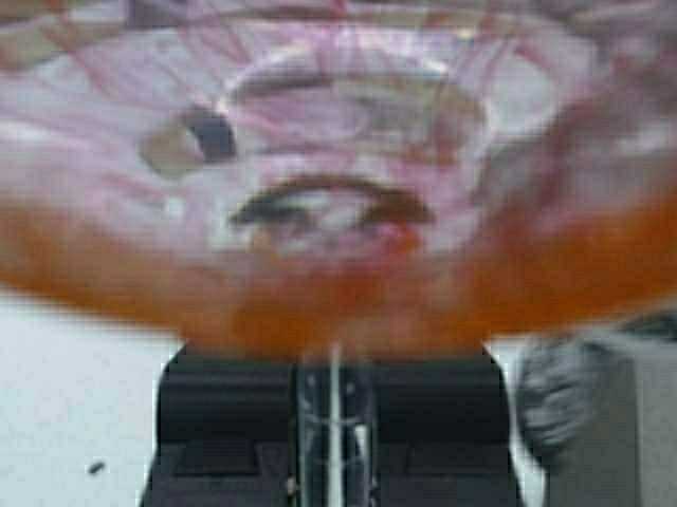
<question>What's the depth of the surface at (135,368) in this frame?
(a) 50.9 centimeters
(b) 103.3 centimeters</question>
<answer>a</answer>
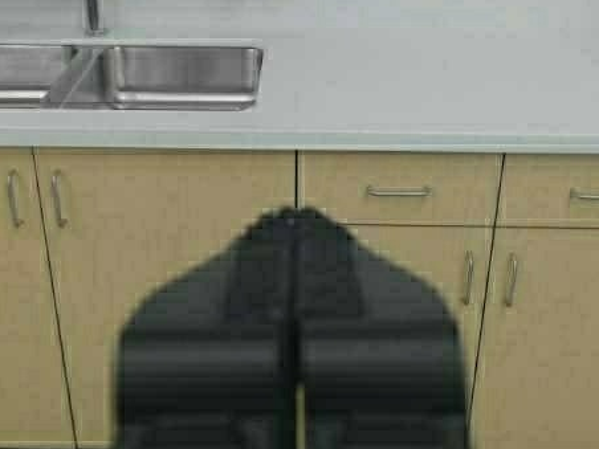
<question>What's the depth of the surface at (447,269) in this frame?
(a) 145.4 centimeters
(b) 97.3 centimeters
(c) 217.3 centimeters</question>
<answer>a</answer>
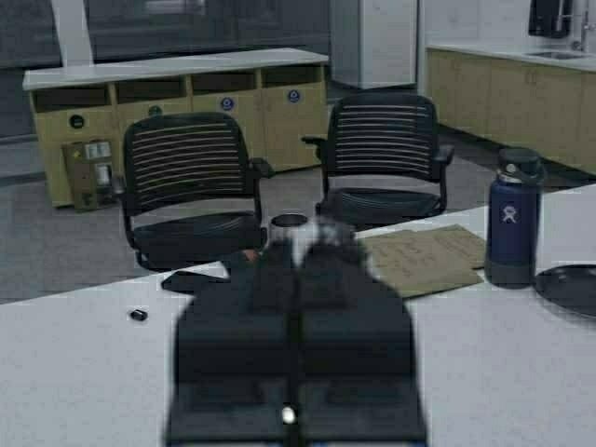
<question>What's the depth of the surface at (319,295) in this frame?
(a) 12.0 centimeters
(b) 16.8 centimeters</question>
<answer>a</answer>
